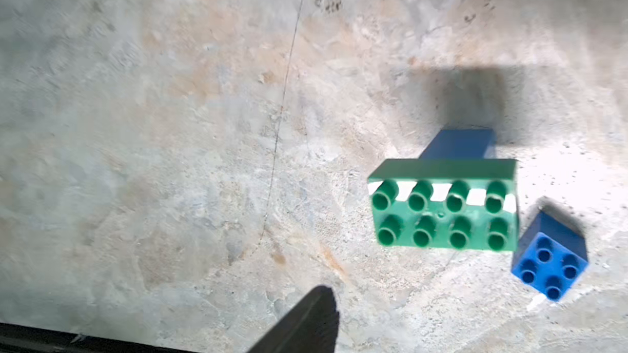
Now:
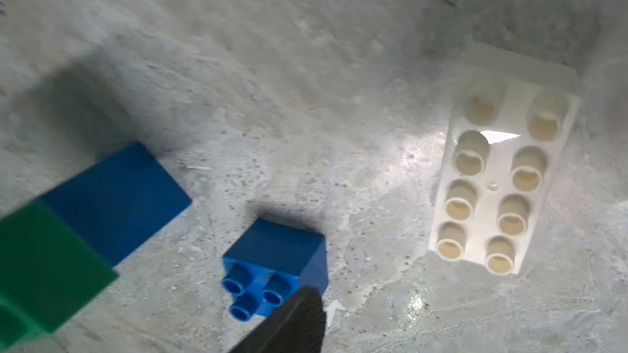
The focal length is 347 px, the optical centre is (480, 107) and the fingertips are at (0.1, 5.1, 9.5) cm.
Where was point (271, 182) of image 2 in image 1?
[574, 190]
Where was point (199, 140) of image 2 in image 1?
[542, 144]
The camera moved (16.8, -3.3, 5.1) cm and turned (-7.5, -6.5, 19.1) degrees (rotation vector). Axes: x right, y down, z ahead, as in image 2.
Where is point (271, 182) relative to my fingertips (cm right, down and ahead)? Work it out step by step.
Same point in image 1: (574, 190)
Lens distortion: small
Corrected for the turn = (574, 190) rotated by (7.5, 6.5, -19.1) degrees = (631, 104)
Parallax in x = 631 − 271 = 360 px
Pixels from centre = 631 − 480 = 151 px
Depth = (focal length × move right − pixels from centre × move ahead) / parallax = (347 × 16.8 − 151 × 5.1) / 360 = (5829.6 − 770.1) / 360 = 5059.5 / 360 = 14.1 cm
Right of the camera = (x − centre x) × depth / focal length = (271 − 480) × 14.1 / 347 = -8.5 cm
Down from the camera = (y − centre y) × depth / focal length = (182 − 107) × 14.1 / 347 = 3.0 cm
From the fingertips = (right, down, depth) − fingertips = (-8.5, 3.0, 14.1) − (0.1, 5.1, 9.5) = (-8.6, -2.1, 4.6) cm
Between the fingers? no
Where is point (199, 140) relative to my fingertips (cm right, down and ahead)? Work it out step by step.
Same point in image 1: (542, 144)
Lens distortion: small
Corrected for the turn = (542, 144) rotated by (7.5, 6.5, -19.1) degrees = (584, 70)
Parallax in x = 584 − 199 = 385 px
Pixels from centre = 584 − 480 = 104 px
Depth = (focal length × move right − pixels from centre × move ahead) / parallax = (347 × 16.8 − 104 × 5.1) / 385 = (5829.6 − 530.4) / 385 = 5299.2 / 385 = 13.8 cm
Right of the camera = (x − centre x) × depth / focal length = (199 − 480) × 13.8 / 347 = -11.2 cm
Down from the camera = (y − centre y) × depth / focal length = (140 − 107) × 13.8 / 347 = 1.3 cm
From the fingertips = (right, down, depth) − fingertips = (-11.2, 1.3, 13.8) − (0.1, 5.1, 9.5) = (-11.3, -3.8, 4.3) cm
Between the fingers? no
